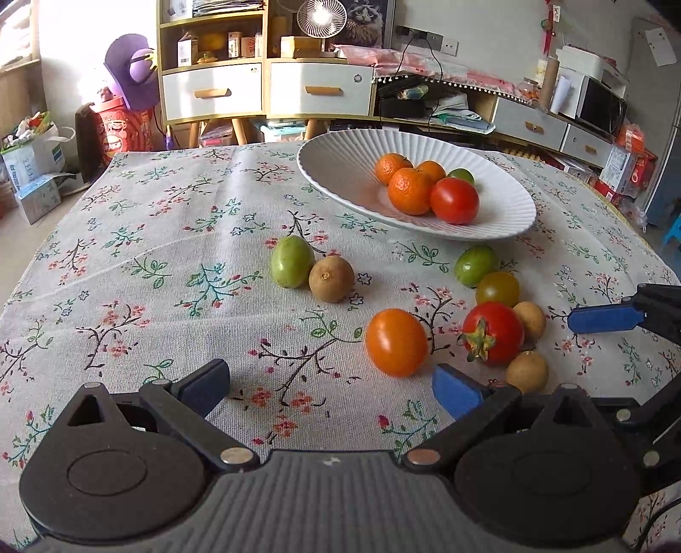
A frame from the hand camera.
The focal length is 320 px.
the orange tomato near (396, 340) aperture needed: 1.3 inches.
farther item, the white ribbed plate near (339, 162) vs the orange tomato near (396, 340): The white ribbed plate.
the small brown fruit near (533, 319) → the white ribbed plate near (339, 162) length: 8.2 inches.
